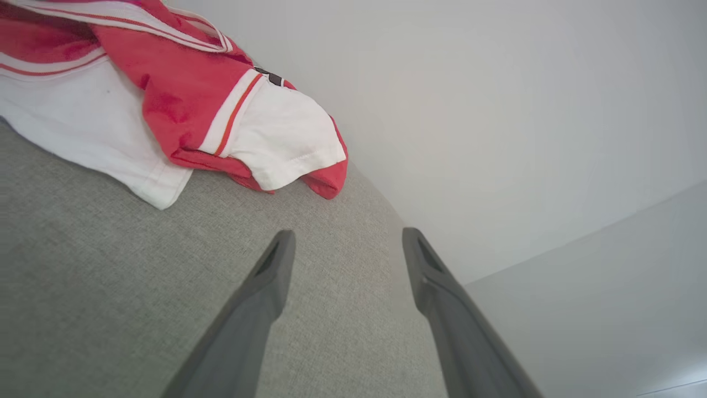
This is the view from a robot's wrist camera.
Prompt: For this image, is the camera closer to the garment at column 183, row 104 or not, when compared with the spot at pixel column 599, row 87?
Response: yep

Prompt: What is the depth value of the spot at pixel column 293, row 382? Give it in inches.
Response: About 7.0 inches from the camera.

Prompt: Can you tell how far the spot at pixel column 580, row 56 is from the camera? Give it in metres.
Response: 0.490 metres or so.

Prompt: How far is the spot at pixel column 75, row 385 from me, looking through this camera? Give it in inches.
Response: It's roughly 4.5 inches from the lens.

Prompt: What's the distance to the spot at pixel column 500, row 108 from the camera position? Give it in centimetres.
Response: 56.7 centimetres.

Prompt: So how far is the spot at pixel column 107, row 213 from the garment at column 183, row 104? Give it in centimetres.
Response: The distance is about 8.8 centimetres.

